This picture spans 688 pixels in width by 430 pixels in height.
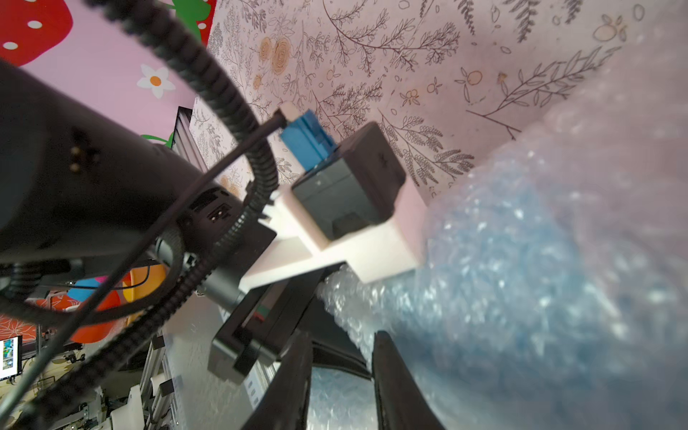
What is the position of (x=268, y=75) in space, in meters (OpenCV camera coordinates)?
(-0.092, -0.163, 0.311)

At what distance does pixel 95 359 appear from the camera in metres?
0.09

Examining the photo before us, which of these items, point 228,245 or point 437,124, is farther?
point 437,124

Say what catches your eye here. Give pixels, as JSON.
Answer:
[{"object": "goblet", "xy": [514, 283]}]

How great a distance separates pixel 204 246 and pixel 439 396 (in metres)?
0.12

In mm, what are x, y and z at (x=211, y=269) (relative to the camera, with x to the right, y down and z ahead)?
(-65, 28, 123)

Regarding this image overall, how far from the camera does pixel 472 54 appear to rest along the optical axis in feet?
0.50

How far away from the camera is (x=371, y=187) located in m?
0.07

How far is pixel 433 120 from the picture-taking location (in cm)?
17.1

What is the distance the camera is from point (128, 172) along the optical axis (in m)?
0.10

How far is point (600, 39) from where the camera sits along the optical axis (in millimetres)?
117

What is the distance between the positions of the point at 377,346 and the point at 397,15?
0.709 feet

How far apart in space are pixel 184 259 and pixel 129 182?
0.149 ft

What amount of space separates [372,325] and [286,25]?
31.7 cm

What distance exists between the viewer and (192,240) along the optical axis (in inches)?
5.12

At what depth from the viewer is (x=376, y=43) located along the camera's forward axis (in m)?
0.20

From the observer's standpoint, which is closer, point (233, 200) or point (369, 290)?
point (369, 290)

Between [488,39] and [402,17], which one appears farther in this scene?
[402,17]
